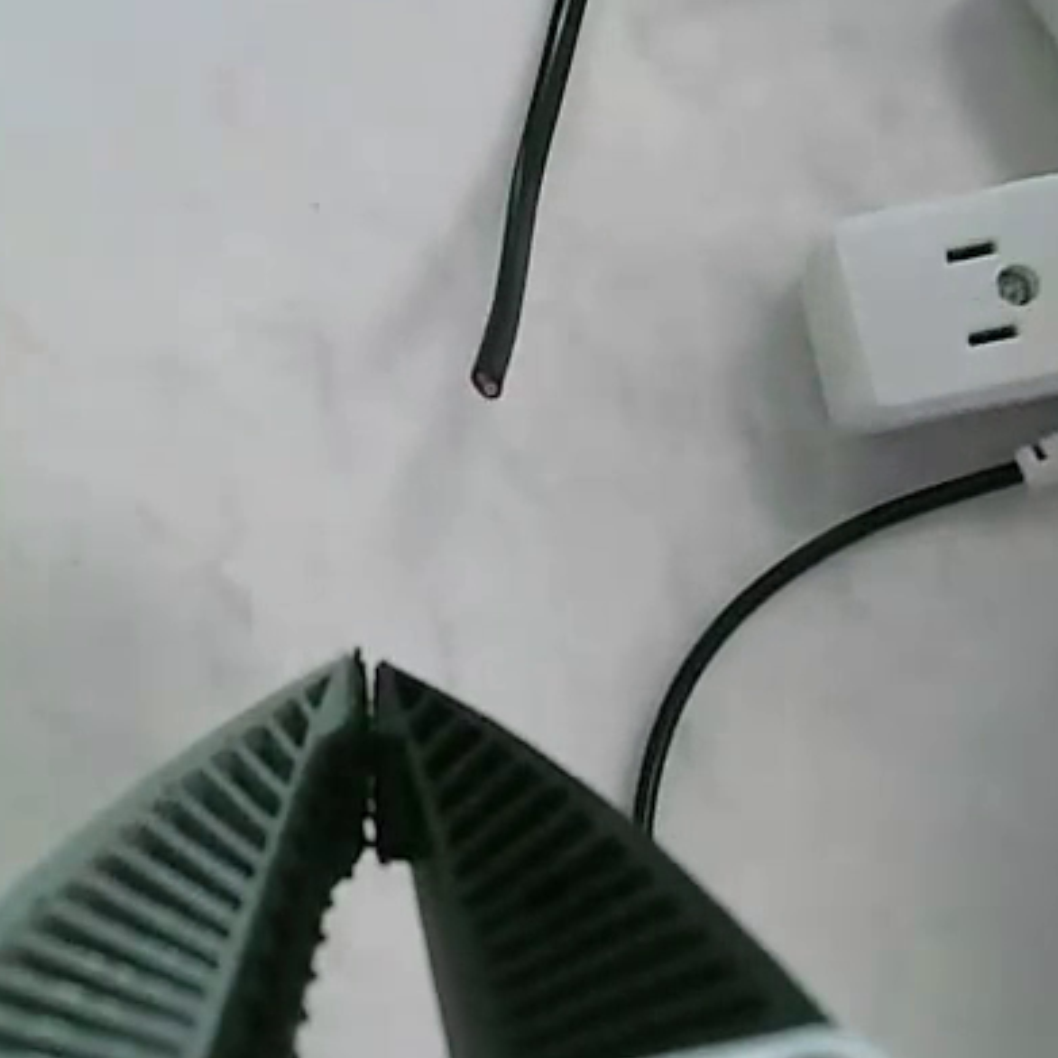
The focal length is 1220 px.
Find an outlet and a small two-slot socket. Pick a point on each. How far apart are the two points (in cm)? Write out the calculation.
Outlet: at (1043, 285), depth ≈ 16.7 cm
Small two-slot socket: at (975, 250), depth ≈ 16.9 cm
Gap in the image plane ≈ 1.0 cm
Depth gap = 16.9 - 16.7 = 0.2 cm
Total distance = √(gap in the image plane² + depth gap²) = √(1.0² + 0.2²) = 1.0 cm
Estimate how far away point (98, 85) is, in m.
0.215
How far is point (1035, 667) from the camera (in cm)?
17.9
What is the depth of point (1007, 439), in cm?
18.4
